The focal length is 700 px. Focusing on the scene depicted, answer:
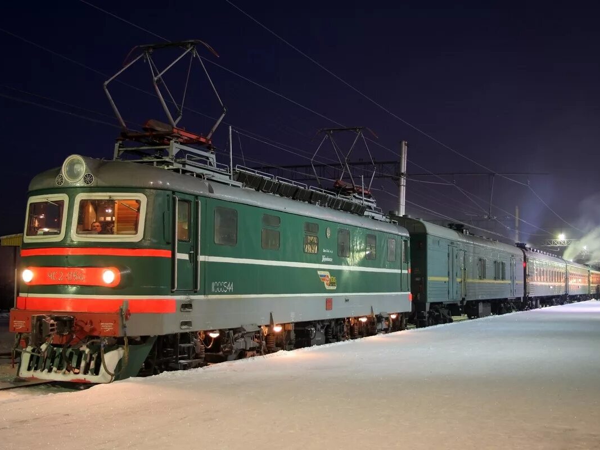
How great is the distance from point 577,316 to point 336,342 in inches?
774

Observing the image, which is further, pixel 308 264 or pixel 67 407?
pixel 308 264

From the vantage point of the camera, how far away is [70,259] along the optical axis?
37.7 ft

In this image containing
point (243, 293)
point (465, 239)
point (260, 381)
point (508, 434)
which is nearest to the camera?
point (508, 434)

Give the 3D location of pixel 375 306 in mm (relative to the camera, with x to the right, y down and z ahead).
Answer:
(2193, 2348, 20151)

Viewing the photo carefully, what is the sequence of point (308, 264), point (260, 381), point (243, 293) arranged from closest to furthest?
1. point (260, 381)
2. point (243, 293)
3. point (308, 264)

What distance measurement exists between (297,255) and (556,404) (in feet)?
25.0

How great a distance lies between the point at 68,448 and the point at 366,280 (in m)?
13.5

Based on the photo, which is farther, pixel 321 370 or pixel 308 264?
pixel 308 264

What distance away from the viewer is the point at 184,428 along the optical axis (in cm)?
744

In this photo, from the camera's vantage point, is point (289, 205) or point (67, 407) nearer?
point (67, 407)

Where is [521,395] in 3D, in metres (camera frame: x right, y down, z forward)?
(3.08, 2.37, 9.72)

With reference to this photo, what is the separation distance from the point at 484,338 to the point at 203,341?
8744 millimetres

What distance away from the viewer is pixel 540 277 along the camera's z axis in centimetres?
4476

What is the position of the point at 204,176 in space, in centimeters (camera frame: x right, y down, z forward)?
(-180, -90, 1309)

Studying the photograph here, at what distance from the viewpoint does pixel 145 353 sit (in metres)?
11.4

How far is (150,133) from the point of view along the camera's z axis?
13.3 m

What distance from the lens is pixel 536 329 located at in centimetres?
2255

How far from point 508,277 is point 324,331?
20860 mm

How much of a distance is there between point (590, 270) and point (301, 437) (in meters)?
69.6

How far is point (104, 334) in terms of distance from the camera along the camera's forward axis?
1088 centimetres

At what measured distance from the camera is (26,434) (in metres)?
7.15

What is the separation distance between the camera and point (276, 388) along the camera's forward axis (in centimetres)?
1001
